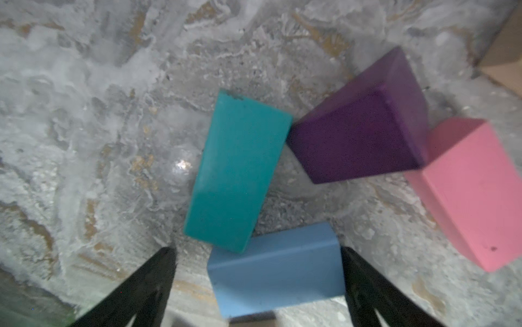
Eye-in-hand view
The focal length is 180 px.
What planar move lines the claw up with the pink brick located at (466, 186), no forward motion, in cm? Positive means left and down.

-8.4, -4.4

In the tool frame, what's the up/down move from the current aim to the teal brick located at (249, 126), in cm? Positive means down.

-6.5

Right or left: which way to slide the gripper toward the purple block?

right

